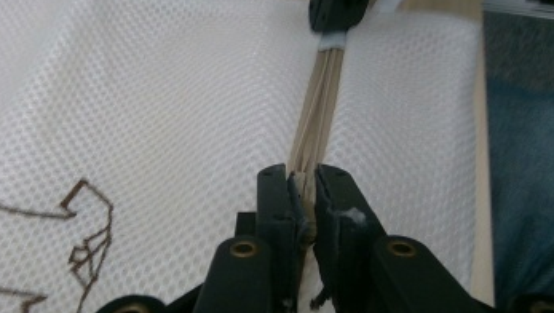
1. How far back from the lens is the point at (x=125, y=96)?
1: 0.05 m 2: 0.17 m 3: 0.11 m 4: 0.07 m
2
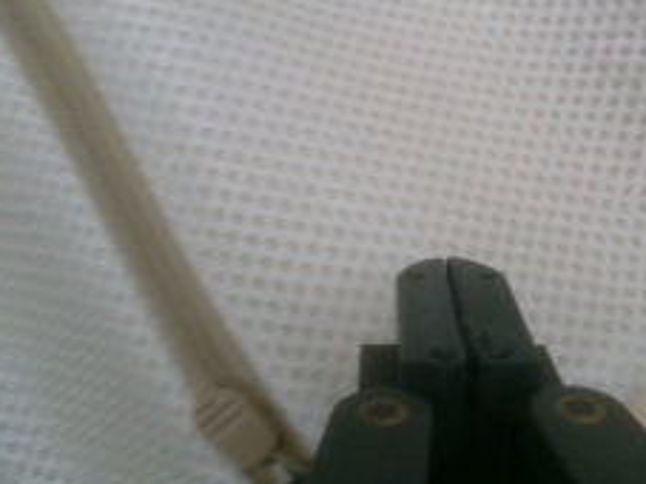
2. How far back from the lens is the point at (x=49, y=81)?
1: 0.11 m 2: 0.28 m 3: 0.17 m
3
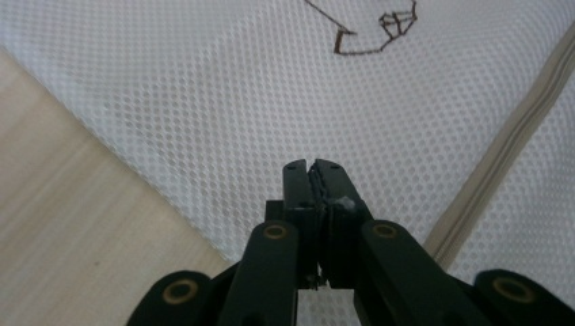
3. How far back from the lens is the point at (x=7, y=99)?
1: 0.13 m 2: 0.10 m
1
